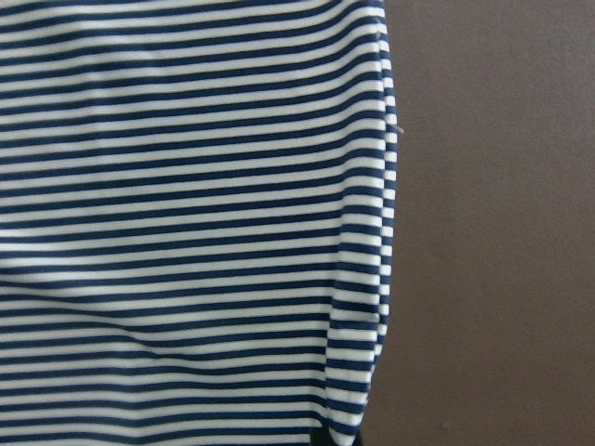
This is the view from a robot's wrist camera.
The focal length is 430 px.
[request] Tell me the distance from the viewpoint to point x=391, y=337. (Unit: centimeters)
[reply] ~16.7 cm.
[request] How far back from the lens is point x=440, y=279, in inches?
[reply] ~6.6 in.
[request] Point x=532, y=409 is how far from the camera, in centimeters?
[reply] ~16.8 cm.
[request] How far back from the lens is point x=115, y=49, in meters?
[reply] ~0.168 m.
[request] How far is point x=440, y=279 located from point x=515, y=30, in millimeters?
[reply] ~100 mm.
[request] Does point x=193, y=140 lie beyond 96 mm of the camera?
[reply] Yes.
